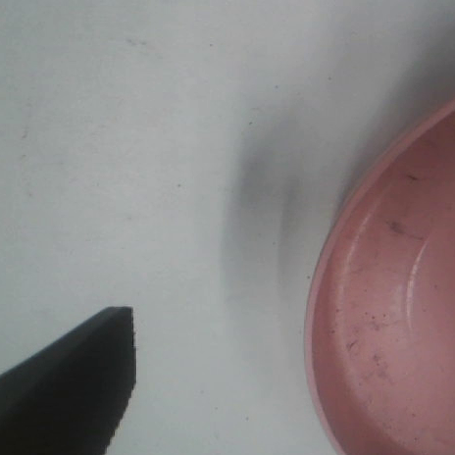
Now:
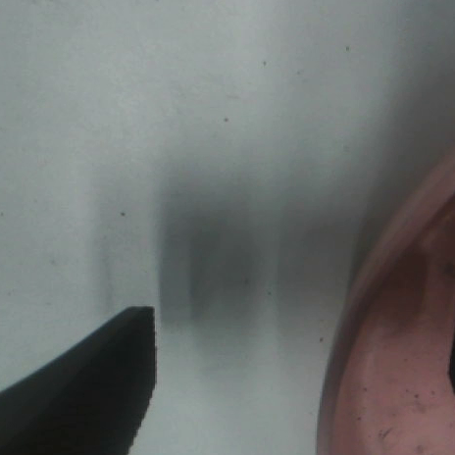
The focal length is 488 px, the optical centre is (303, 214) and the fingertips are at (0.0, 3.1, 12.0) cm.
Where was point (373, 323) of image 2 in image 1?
[342, 262]
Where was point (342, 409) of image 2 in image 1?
[321, 321]
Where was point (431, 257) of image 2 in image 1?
[381, 217]
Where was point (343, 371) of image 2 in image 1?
[321, 292]
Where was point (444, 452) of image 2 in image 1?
[392, 361]
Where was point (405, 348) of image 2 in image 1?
[365, 282]
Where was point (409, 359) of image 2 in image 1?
[368, 290]
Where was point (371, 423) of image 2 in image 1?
[341, 335]
